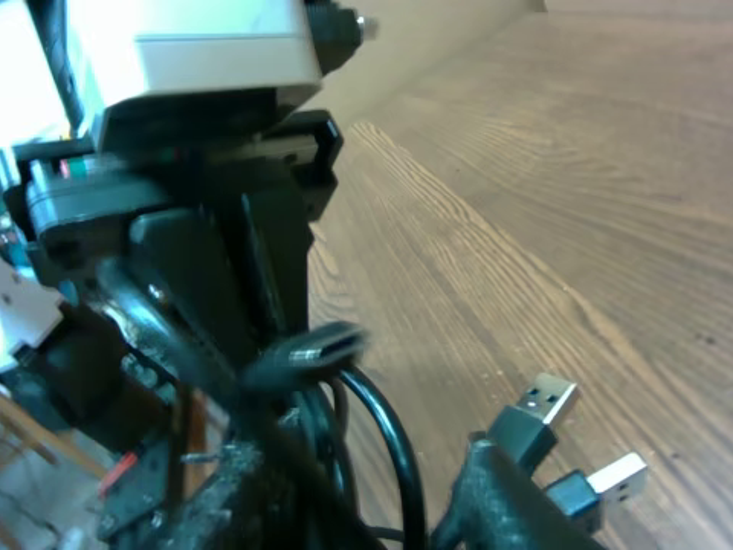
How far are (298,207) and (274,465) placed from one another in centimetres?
8.9

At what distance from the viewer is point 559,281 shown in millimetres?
389

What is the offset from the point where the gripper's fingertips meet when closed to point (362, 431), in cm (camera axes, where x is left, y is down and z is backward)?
(0.6, 8.6, -28.6)

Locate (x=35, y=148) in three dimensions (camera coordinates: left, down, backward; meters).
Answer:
(0.086, -0.033, -0.131)

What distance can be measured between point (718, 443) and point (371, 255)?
37.7cm

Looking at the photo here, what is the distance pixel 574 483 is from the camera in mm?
103

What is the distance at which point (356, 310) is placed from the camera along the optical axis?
501mm

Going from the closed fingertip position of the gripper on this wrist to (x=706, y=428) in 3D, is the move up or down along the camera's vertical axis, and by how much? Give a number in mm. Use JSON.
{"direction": "down", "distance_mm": 49}

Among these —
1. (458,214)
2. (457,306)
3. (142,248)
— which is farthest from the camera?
(458,214)

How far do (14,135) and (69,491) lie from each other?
6.605 ft

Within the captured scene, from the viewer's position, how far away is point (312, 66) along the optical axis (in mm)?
99

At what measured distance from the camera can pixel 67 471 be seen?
186.1cm

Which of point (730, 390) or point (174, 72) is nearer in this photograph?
point (174, 72)

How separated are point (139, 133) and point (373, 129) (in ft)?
2.64

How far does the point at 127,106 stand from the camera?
0.282 ft

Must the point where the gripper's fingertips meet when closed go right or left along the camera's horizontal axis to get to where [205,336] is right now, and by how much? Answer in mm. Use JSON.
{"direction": "left", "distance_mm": 46}

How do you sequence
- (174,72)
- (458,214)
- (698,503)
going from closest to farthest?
(174,72) < (698,503) < (458,214)

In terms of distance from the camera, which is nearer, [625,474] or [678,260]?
[625,474]

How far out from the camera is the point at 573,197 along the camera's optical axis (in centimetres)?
45.8

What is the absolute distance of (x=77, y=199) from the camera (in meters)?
0.13

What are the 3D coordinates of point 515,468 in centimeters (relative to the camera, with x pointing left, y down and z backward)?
(-2.3, 2.9, -7.5)

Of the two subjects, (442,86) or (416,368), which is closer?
(416,368)

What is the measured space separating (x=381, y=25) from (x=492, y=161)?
471mm

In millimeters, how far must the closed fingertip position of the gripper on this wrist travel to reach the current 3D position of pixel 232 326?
62

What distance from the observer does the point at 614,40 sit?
0.66m

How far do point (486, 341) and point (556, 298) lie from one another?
0.209ft

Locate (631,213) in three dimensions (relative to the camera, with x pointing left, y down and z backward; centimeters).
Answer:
(-22.2, -5.2, -40.4)
